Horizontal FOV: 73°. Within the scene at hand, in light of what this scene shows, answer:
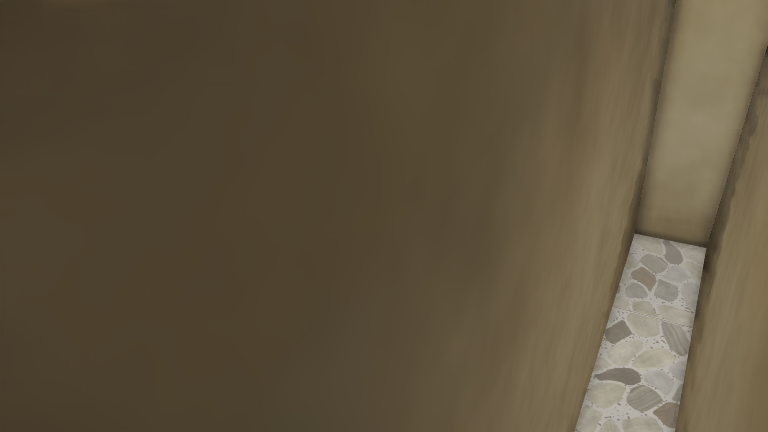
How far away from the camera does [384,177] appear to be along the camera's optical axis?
8.08 inches

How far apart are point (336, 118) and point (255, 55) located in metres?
0.04

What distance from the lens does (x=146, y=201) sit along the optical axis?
0.12 metres

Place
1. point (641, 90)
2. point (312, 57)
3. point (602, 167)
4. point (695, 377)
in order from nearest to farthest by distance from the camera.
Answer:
point (312, 57) < point (602, 167) < point (641, 90) < point (695, 377)

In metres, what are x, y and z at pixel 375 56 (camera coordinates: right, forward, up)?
(-0.003, 0.182, 0.056)

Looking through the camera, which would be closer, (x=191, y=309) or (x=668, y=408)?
(x=191, y=309)

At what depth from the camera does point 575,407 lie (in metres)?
1.13

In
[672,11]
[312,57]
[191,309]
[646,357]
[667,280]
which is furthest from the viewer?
[667,280]

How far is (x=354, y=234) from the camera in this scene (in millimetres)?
195

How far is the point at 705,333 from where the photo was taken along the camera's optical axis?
1043 millimetres

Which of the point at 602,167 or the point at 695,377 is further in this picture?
the point at 695,377

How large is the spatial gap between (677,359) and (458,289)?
1272 mm

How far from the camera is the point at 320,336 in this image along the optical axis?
0.19 m

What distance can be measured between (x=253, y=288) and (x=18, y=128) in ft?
0.25

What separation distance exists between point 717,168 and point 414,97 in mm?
1489

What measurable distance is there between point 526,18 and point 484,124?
78mm

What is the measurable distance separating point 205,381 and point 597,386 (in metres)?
1.35

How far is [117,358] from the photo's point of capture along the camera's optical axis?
0.12 metres

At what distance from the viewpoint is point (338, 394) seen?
0.686 ft

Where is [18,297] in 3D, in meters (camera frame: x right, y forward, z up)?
(-0.068, 0.097, -0.015)

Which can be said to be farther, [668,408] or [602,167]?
[668,408]

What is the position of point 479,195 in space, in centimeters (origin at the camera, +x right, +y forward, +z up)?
(5.6, 30.6, 1.2)

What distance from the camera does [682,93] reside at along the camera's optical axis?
133.1 centimetres
